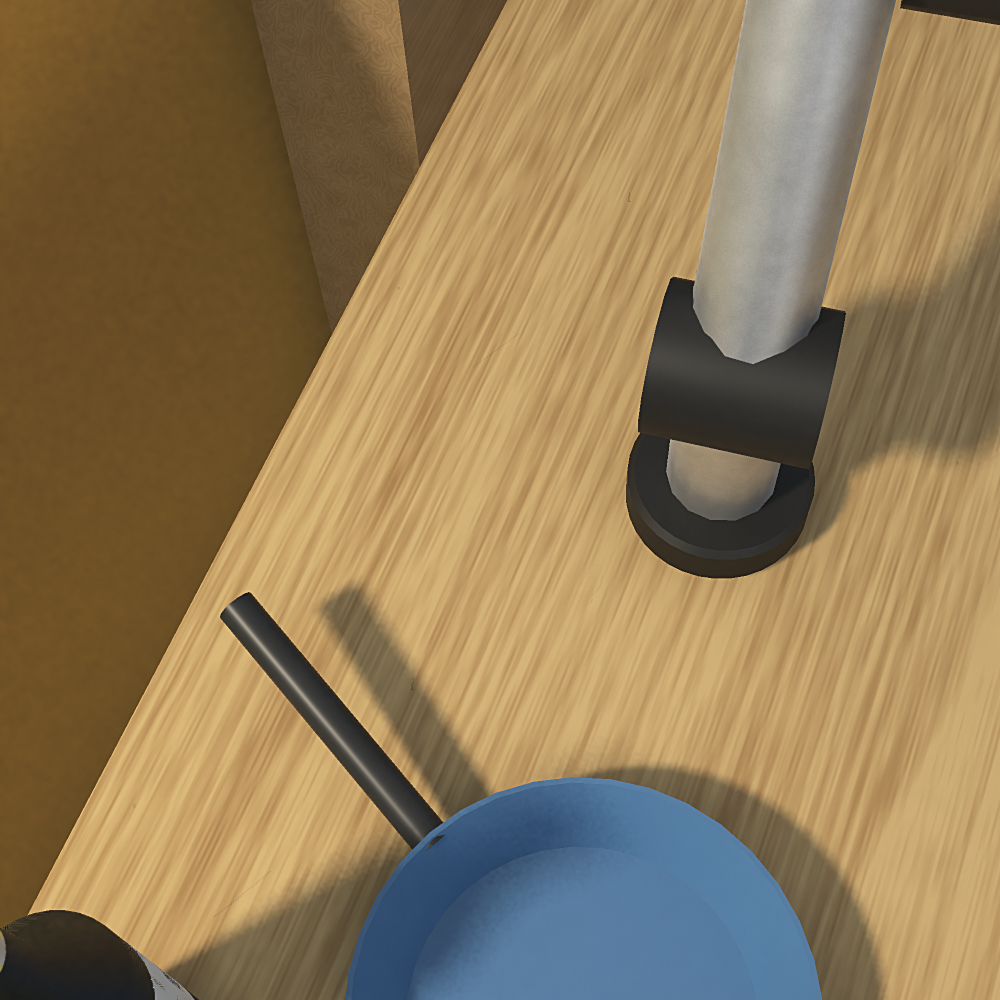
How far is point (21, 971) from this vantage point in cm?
57.7

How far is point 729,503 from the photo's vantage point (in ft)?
2.91

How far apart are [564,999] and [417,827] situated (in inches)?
4.69

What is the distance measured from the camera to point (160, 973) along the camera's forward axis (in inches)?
28.40

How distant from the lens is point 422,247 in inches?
41.19

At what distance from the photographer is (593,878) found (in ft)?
2.77

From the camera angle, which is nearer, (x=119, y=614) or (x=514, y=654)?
(x=514, y=654)

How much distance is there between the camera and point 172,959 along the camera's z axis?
0.84 metres

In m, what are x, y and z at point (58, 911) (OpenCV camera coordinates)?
(-0.190, 0.177, 0.662)

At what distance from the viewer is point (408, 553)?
3.092 feet

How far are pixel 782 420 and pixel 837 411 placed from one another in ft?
0.68

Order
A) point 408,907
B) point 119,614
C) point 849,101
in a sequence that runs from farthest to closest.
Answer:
point 119,614 → point 408,907 → point 849,101

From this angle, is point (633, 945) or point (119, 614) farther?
point (119, 614)

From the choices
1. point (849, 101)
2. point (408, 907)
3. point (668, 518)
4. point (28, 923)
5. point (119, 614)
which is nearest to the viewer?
point (28, 923)

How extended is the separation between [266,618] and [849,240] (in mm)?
473

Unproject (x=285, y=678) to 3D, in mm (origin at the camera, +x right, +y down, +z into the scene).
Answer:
(-117, 97, 838)

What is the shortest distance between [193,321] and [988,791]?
29.72 inches

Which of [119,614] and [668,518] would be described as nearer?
[668,518]

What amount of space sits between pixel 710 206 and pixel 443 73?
595 millimetres

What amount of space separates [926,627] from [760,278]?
0.27 metres

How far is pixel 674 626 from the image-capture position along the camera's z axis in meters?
0.91

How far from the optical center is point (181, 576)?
1.45m

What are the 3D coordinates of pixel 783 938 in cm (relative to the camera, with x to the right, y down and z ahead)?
(14.6, 22.6, 79.5)
